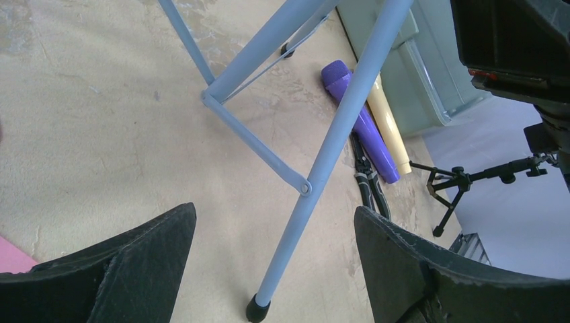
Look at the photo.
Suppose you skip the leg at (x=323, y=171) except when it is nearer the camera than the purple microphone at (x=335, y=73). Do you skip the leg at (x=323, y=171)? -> No.
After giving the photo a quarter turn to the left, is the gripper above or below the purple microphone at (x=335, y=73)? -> Below.
